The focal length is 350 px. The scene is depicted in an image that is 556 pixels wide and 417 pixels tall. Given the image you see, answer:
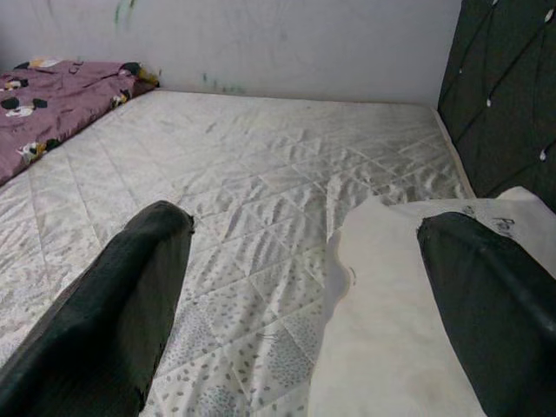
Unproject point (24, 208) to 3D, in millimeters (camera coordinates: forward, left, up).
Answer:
(777, 555, -6)

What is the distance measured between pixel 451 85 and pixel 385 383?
98.1 cm

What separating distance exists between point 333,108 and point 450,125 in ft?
1.233

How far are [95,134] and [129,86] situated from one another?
321 mm

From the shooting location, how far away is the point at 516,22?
67.3cm

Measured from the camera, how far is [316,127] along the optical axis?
108.6cm

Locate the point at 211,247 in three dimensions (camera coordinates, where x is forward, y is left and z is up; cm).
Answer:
(66.4, 12.4, -7.7)

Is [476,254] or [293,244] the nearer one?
[476,254]

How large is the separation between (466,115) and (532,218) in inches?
20.61

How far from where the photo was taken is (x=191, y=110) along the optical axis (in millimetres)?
1217

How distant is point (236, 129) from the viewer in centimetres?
109.0

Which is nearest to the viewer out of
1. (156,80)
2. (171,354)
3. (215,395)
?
(215,395)

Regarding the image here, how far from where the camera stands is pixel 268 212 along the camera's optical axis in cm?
75.0

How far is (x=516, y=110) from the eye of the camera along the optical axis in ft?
2.088

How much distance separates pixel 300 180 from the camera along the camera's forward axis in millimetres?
849

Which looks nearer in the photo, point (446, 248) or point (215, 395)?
point (446, 248)

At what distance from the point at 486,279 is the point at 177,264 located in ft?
0.231

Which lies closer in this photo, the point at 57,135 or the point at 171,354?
the point at 171,354

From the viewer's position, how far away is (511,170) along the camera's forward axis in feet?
2.089

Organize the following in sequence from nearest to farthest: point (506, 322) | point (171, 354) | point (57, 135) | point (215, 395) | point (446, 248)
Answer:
point (506, 322), point (446, 248), point (215, 395), point (171, 354), point (57, 135)

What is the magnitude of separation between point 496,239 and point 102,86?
1486mm

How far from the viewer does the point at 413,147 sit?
964 millimetres

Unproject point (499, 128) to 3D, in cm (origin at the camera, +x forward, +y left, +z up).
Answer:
(69.8, -43.8, 15.4)
